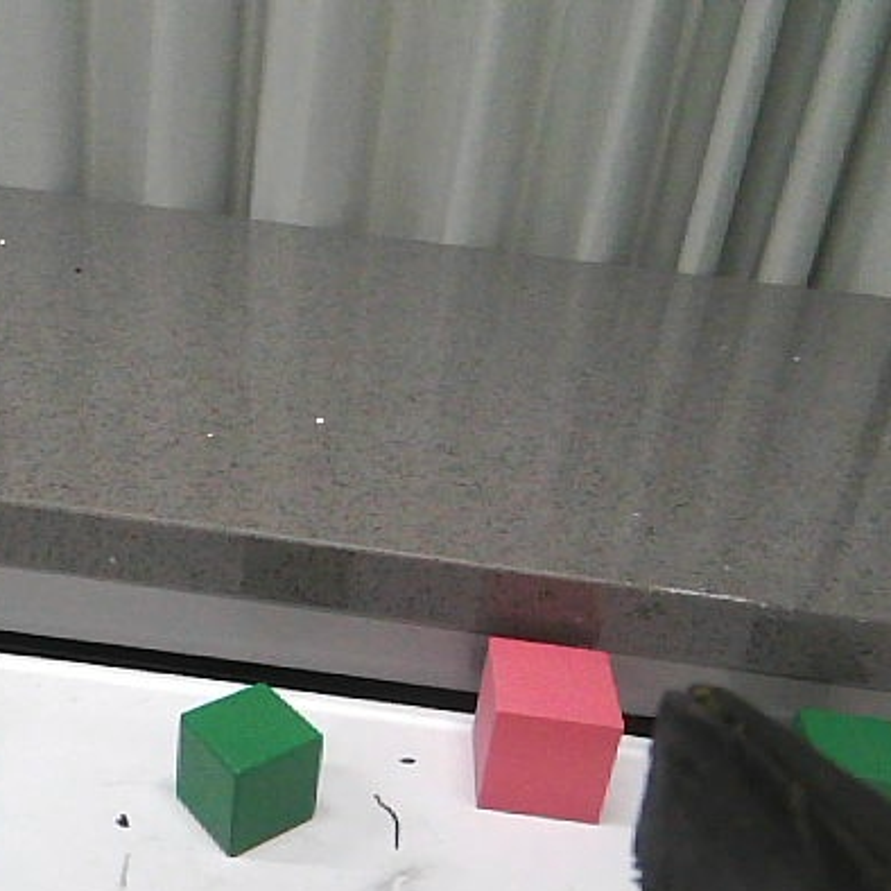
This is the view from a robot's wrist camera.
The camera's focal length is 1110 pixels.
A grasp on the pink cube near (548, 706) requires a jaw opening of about 7.0 cm.
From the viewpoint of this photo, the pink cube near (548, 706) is 52.1 cm away.
